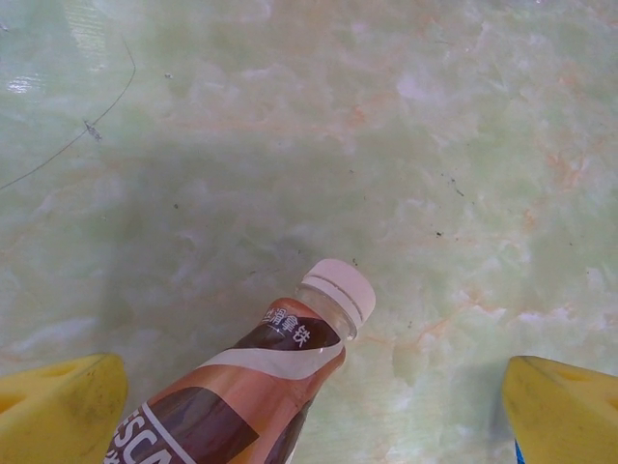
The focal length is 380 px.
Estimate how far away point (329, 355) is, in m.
0.142
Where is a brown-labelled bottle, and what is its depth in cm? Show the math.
Location: (261, 387)
Edges: (220, 353), (295, 445)
Apparent size = √((295 − 220)² + (445 − 353)²) = 119 px
Real size ≈ 4.1 cm
Distance from the camera = focal length × real size / apparent size = 380 × 4.1 / 119 = 13.1 cm
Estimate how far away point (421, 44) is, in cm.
23.5
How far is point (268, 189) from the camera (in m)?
0.188
